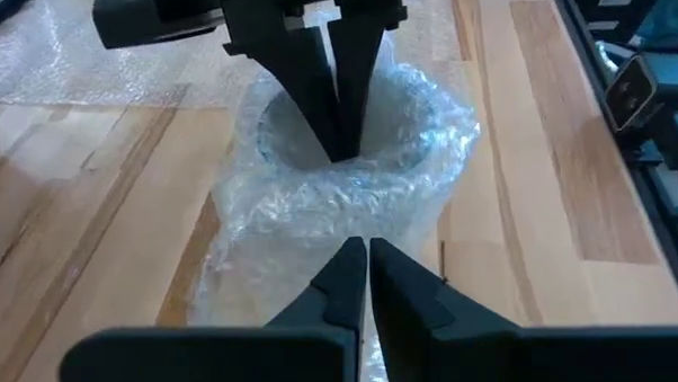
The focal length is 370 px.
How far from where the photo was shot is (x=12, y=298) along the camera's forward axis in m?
0.251

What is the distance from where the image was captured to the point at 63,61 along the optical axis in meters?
0.431

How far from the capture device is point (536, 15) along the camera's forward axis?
408 mm

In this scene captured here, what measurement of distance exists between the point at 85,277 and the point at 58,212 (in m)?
0.076

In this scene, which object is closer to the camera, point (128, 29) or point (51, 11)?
point (128, 29)

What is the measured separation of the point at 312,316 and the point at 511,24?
17.41 inches

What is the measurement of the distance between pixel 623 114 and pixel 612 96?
23 mm

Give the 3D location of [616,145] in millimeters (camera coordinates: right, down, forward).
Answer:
(221, -36, 290)

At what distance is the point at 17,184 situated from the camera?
0.316 meters

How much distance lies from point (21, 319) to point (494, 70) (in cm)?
43.5

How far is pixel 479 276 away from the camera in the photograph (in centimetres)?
23.5

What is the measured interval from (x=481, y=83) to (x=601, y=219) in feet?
0.527

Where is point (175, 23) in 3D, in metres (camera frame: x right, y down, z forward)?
(-0.072, -0.074, 0.159)

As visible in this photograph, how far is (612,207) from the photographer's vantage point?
0.257 metres

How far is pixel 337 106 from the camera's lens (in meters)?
0.170

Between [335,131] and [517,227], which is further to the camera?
[517,227]

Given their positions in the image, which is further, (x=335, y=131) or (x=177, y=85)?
(x=177, y=85)

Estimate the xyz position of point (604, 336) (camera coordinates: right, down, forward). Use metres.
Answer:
(0.025, 0.014, 0.034)

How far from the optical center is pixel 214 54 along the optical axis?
41.2 cm

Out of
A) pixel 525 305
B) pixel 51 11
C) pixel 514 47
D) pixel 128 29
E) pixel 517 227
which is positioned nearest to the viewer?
pixel 128 29

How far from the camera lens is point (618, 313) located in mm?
215

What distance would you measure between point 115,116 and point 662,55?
47.0 cm

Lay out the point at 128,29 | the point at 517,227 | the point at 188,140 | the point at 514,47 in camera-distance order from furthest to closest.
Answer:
1. the point at 514,47
2. the point at 188,140
3. the point at 517,227
4. the point at 128,29
